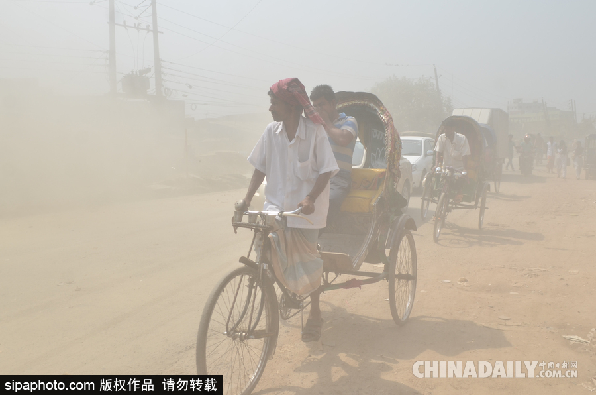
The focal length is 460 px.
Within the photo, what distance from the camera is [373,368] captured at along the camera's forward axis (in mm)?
3594

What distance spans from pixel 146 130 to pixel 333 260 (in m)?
23.3

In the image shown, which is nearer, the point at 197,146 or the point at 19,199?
the point at 19,199

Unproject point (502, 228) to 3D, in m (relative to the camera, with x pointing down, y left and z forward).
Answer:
(0.65, -4.25, 9.48)

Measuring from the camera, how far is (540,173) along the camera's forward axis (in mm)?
25531

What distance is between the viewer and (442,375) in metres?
3.49

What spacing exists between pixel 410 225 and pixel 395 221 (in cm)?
23

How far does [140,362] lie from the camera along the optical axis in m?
3.62

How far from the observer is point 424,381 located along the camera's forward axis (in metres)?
3.39

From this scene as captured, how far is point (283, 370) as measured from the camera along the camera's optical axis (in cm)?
356

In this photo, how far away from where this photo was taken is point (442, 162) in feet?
30.5

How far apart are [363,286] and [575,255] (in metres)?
3.73

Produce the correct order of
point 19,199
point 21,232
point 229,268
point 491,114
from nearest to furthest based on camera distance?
point 229,268
point 21,232
point 19,199
point 491,114

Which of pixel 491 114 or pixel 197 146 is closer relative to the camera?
pixel 491 114

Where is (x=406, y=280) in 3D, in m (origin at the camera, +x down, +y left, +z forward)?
(0.85, -1.12, 4.69)

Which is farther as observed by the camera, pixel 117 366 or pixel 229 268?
pixel 229 268

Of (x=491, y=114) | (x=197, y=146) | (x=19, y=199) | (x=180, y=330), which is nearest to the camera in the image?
(x=180, y=330)

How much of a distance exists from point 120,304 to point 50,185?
11.2 m

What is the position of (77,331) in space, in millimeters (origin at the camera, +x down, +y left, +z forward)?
(1221, 2014, 4184)

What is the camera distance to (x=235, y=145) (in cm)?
3831

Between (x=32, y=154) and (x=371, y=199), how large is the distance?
14.8 meters

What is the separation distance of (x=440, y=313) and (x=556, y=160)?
70.9 feet

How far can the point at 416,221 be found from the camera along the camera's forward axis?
33.9 ft
